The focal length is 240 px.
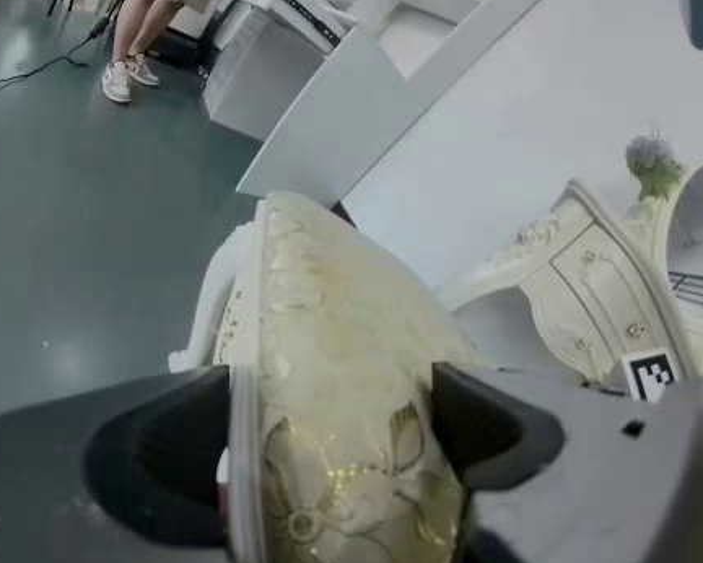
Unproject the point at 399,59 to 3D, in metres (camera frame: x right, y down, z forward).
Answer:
(0.293, -1.243, 1.048)

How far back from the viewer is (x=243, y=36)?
34.26 inches

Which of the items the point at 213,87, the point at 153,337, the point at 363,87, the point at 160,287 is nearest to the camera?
the point at 153,337

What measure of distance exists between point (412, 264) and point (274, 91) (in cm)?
120.4

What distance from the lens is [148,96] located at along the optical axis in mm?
777

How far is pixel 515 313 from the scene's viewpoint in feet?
2.741

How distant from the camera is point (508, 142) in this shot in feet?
2.665

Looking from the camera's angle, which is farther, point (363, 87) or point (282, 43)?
point (282, 43)

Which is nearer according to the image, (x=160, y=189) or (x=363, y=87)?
(x=160, y=189)

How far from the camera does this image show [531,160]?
770 mm

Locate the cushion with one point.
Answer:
(331,448)

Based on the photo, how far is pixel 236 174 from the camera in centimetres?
94.2

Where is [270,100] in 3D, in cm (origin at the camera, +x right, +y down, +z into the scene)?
(-45.4, -102.1, 111.9)

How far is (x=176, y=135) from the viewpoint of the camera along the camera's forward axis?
2.583 feet

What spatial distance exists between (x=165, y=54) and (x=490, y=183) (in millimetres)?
2223

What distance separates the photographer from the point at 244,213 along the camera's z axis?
842 millimetres

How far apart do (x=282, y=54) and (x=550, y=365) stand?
72.07 inches

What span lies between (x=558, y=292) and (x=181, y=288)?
31.57 inches
